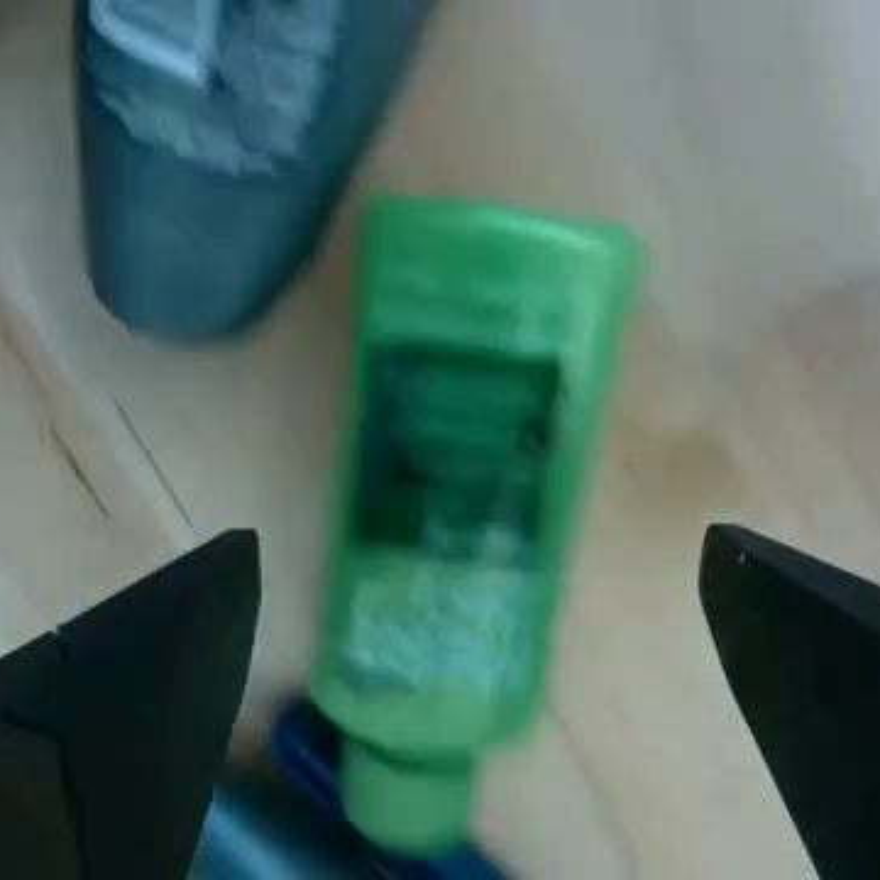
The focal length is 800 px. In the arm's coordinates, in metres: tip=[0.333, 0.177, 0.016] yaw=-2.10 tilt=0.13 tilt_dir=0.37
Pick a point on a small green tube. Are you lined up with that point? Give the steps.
Small green tube: pixel (465, 502)
Where the gripper would land: (500, 572)
Offset right in the image ≈ -0.005 m
Offset up in the image ≈ 0.011 m
Image right, in the arm's axes = (cos(yaw), sin(yaw)) = (cos(-2.10), sin(-2.10)) = (-0.505, -0.863)
Image up, in the arm's axes = (-sin(yaw), cos(yaw)) = (0.863, -0.505)
Move = offset right · image right + offset up · image up = -0.005 · (-0.505, -0.863) + 0.011 · (0.863, -0.505) = (0.012, -0.001) m
Target = tip + move = (0.333, 0.177) + (0.012, -0.001) = (0.345, 0.176) m
Distance to move = √(0.012² + (-0.001)²) = 0.012 m
Lined up (within 0.02 m)? 0.012 < 0.02, so yes
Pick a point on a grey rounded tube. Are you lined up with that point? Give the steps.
Grey rounded tube: pixel (213, 147)
Where the gripper would land: (500, 572)
Offset right in the image ≈ -0.035 m
Offset up in the image ≈ 0.055 m
Image right, in the arm's axes = (cos(yaw), sin(yaw)) = (cos(-2.10), sin(-2.10)) = (-0.505, -0.863)
Image up, in the arm's axes = (-sin(yaw), cos(yaw)) = (0.863, -0.505)
Move = offset right · image right + offset up · image up = -0.035 · (-0.505, -0.863) + 0.055 · (0.863, -0.505) = (0.065, 0.002) m
Target = tip + move = (0.333, 0.177) + (0.065, 0.002) = (0.398, 0.179) m
Distance to move = √(0.065² + 0.002²) = 0.065 m
Lined up (within 0.02 m)? 0.065 ≥ 0.02, so no
